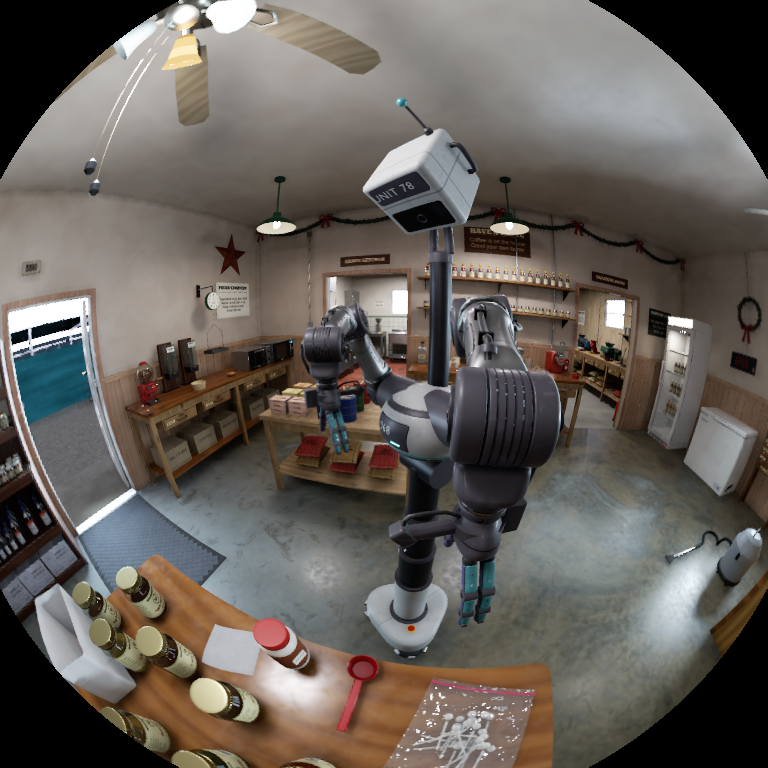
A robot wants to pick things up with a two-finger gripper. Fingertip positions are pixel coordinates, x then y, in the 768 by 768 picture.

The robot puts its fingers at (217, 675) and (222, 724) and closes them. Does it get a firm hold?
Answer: Yes

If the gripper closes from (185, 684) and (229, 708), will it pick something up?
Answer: No

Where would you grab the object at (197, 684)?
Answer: [[214, 720], [222, 678]]

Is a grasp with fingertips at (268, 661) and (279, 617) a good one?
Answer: Yes

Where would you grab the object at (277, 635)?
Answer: [[259, 653], [296, 627]]

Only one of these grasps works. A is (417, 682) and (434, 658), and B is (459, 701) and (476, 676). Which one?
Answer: B

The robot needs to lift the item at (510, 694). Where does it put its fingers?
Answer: [[471, 704], [479, 678]]

